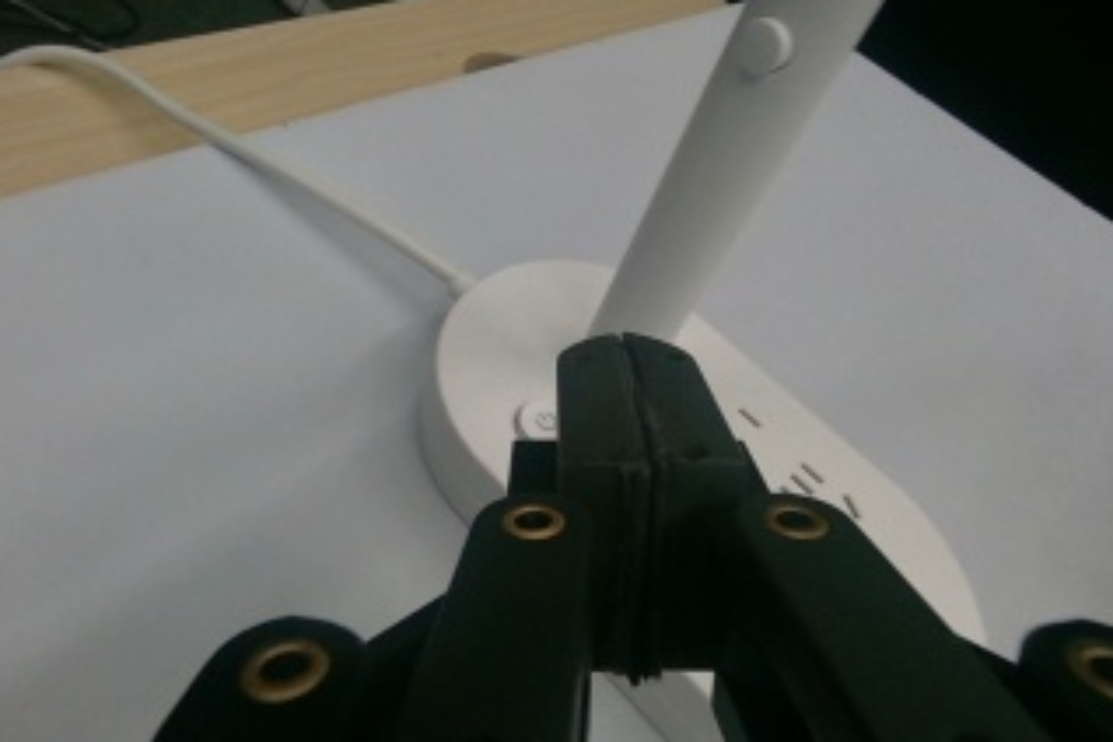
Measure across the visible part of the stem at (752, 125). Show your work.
True size ≈ 2.0 cm
Endpoints: (701, 94), (788, 147)
Apparent size = √((788 - 701)² + (147 - 94)²) = 102 px
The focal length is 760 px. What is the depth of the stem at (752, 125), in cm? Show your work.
Depth = focal length · true size / apparent size = 760 · 2.0 / 102 = 14.9 cm
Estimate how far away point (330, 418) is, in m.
0.226
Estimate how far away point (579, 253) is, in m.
0.304
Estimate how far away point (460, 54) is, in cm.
41.0
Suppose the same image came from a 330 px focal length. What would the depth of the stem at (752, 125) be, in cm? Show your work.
Depth = focal length · true size / apparent size = 330 · 2.0 / 102 = 6.5 cm
